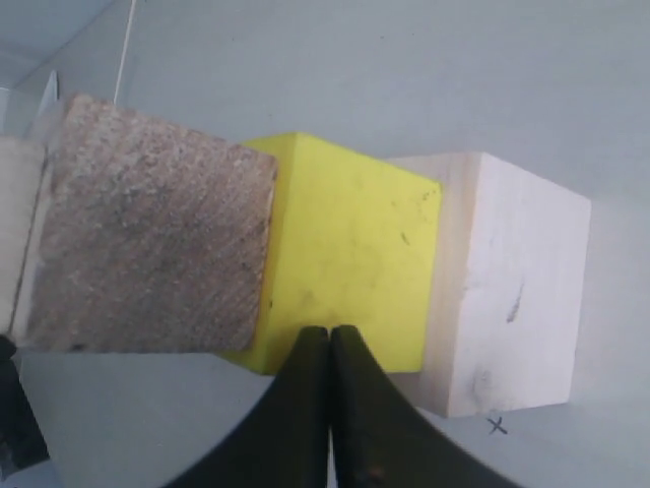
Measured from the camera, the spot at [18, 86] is 48.7in away.
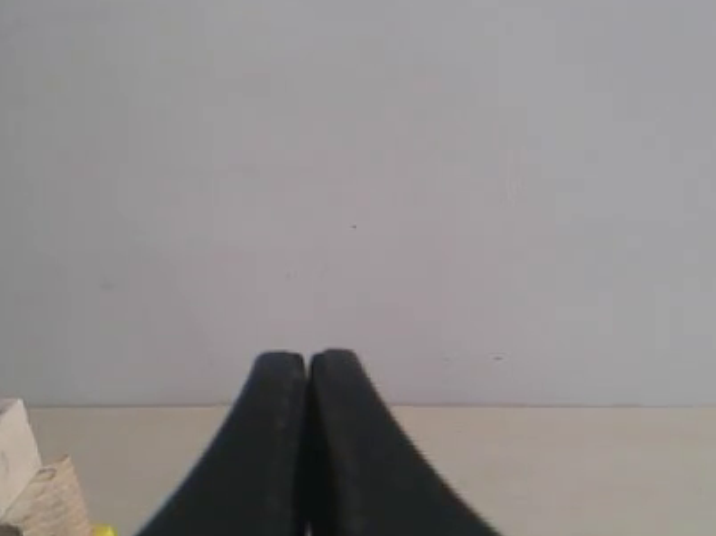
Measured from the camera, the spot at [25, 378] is 32.9in away.
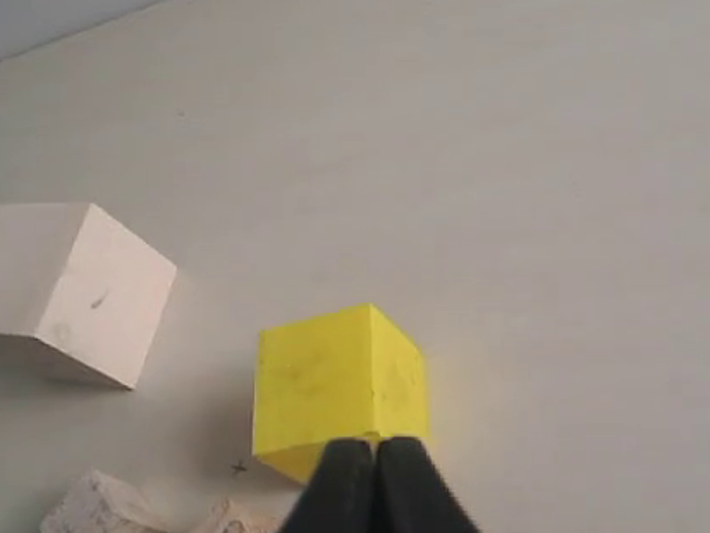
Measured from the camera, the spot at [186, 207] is 21.4in away.
